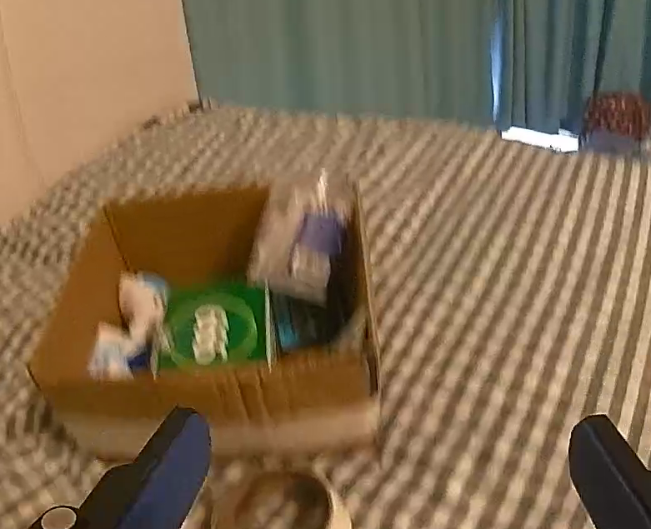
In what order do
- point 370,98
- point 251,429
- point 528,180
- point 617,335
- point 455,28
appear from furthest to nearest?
point 455,28 > point 370,98 > point 528,180 > point 617,335 > point 251,429

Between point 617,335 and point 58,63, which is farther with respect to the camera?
point 58,63

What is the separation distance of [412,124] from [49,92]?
19.66 inches

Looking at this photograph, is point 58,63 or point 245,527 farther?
point 58,63

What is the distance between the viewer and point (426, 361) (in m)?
0.35

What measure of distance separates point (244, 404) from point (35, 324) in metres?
0.29

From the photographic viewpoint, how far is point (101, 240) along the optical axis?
14.82 inches

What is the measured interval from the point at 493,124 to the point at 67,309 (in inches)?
83.47

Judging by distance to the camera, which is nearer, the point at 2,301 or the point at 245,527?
the point at 245,527

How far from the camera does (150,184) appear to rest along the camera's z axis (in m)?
0.62

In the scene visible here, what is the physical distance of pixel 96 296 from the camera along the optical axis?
359mm

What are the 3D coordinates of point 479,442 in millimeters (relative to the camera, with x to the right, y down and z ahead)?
(94, 111, 296)

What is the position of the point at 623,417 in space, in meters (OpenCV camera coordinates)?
(0.188, 0.099, 0.277)

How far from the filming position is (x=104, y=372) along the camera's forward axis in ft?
1.05

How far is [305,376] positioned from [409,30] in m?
1.39

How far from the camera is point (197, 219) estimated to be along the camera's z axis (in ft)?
1.30

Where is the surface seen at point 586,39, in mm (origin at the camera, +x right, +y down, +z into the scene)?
(1020, -921, 1732)

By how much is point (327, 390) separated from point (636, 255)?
0.29m

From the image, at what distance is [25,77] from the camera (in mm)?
570

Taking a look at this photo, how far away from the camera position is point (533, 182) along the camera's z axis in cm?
47.5

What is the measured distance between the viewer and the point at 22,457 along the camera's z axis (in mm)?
334

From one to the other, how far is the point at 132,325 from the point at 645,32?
82.51 inches

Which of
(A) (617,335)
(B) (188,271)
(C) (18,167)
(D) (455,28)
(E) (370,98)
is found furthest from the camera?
(D) (455,28)
